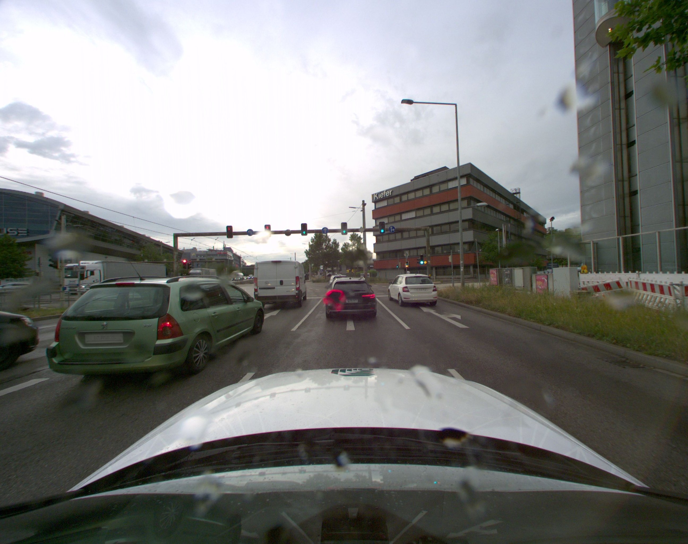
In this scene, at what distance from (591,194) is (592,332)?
20.7 meters

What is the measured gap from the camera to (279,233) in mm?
22280

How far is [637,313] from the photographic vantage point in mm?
5569

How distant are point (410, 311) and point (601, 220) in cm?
1872

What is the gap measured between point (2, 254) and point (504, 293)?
66.5m

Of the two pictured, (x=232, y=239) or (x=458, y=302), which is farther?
(x=232, y=239)

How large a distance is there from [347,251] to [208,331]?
1633 inches

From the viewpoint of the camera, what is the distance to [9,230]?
45665 mm

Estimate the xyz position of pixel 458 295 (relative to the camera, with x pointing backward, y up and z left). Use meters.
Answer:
(-12.66, -1.23, -5.41)

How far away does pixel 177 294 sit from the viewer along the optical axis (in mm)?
3650

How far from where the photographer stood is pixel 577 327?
5890mm

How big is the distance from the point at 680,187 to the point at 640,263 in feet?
17.0

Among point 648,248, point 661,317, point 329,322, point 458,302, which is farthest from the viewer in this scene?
point 648,248

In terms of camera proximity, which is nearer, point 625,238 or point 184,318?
point 184,318

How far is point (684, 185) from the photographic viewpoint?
1499 cm

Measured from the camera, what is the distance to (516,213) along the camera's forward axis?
213 ft

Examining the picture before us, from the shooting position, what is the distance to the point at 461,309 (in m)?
10.2

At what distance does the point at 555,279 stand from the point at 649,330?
6110 mm

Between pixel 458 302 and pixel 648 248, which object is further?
pixel 648 248

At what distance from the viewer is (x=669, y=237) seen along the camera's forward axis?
15.2 metres

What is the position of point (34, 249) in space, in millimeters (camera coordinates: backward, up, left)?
(-48891, 3942, 59666)

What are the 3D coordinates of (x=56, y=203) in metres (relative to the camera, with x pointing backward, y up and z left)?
(-48.07, 12.34, 54.59)

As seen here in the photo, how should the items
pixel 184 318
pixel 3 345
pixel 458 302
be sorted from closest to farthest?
pixel 184 318 → pixel 3 345 → pixel 458 302
